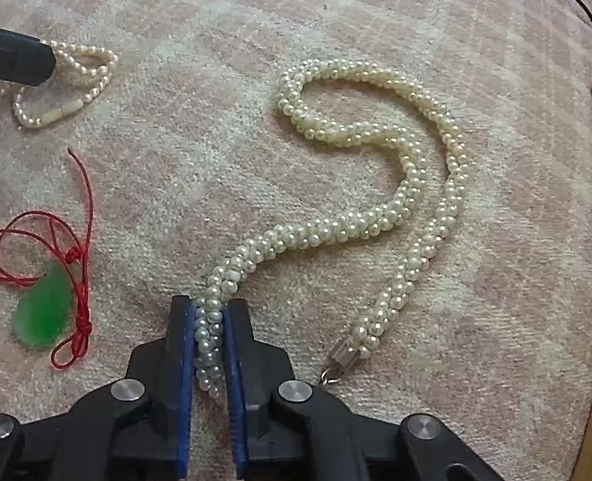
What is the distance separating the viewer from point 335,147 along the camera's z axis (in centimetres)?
15.2

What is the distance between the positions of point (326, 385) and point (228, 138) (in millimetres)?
90

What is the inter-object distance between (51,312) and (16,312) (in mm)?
13

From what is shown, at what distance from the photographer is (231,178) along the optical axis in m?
0.14

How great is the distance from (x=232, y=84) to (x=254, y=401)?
12.2 centimetres

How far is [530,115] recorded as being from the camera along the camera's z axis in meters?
0.17

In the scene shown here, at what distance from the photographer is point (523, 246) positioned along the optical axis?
147mm

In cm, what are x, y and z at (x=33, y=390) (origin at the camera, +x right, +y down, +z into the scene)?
(-7.8, 4.9, 10.6)

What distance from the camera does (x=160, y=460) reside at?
67 millimetres

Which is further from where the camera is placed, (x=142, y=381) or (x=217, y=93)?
(x=217, y=93)

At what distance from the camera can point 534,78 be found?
0.612 ft

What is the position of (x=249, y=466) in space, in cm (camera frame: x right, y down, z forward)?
(-0.6, 4.2, 7.0)

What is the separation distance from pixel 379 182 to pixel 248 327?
73mm

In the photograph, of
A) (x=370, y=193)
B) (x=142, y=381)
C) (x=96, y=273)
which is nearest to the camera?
(x=142, y=381)

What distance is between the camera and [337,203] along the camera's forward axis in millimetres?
144

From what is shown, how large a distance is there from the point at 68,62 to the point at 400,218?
0.15 metres

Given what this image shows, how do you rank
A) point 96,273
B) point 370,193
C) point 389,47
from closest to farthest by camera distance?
1. point 96,273
2. point 370,193
3. point 389,47

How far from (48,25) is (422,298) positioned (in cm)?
20.4

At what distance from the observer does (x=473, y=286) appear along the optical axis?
0.14 meters

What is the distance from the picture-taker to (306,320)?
128 mm

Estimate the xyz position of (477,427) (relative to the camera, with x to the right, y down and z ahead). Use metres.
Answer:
(0.062, 0.061, 0.121)

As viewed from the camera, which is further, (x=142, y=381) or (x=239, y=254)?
(x=239, y=254)

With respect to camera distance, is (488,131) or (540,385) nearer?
(540,385)
